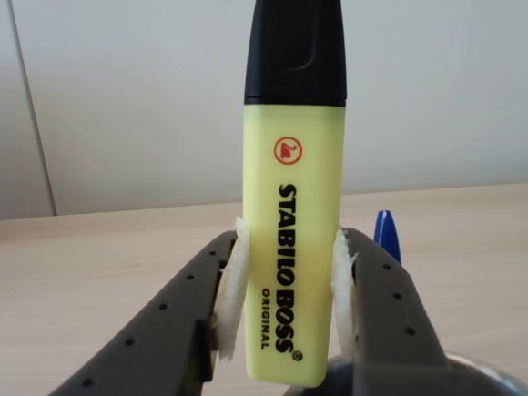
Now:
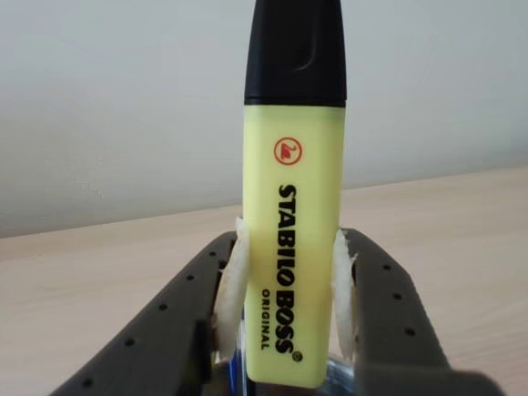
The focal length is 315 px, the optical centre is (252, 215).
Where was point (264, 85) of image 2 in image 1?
on the gripper
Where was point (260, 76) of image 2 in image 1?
on the gripper
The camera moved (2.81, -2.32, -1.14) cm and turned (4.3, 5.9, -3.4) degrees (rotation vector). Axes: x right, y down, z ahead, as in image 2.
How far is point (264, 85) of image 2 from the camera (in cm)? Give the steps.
Match in image 1: it moves with the camera, so can't triangulate
Depth ≈ 10.6 cm
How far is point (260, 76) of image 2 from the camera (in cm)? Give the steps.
Match in image 1: it moves with the camera, so can't triangulate
Depth ≈ 10.6 cm
